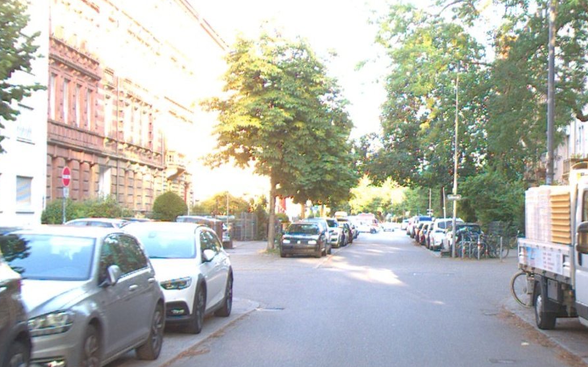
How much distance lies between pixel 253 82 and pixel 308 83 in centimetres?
243

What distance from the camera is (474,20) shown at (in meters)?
41.4

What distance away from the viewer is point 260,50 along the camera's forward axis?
46.6 meters

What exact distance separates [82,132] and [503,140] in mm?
20435

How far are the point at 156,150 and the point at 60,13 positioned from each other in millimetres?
21016

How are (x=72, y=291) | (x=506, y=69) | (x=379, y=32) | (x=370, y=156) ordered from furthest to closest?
(x=370, y=156), (x=506, y=69), (x=379, y=32), (x=72, y=291)

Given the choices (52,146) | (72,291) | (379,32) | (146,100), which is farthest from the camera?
(146,100)

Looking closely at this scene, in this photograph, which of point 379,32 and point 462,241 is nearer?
point 379,32

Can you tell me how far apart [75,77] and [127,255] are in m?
41.5

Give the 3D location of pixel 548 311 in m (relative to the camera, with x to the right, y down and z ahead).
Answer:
(3.83, 1.84, 15.70)

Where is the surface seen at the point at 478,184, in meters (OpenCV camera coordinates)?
(11.23, 0.02, 63.90)

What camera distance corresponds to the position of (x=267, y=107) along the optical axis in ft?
149

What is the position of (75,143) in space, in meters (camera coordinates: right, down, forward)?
(-10.19, -1.77, 51.27)

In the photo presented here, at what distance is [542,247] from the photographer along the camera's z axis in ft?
51.6

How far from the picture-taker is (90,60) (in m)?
53.9

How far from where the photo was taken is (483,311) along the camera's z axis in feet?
62.5

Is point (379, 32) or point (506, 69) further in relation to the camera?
point (506, 69)

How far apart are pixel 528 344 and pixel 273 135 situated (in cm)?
3374

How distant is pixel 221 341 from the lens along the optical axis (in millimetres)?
14376

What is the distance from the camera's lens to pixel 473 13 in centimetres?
4137

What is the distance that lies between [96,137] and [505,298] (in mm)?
36096

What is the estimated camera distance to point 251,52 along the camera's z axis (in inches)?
1932

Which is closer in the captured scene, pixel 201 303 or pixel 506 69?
pixel 201 303
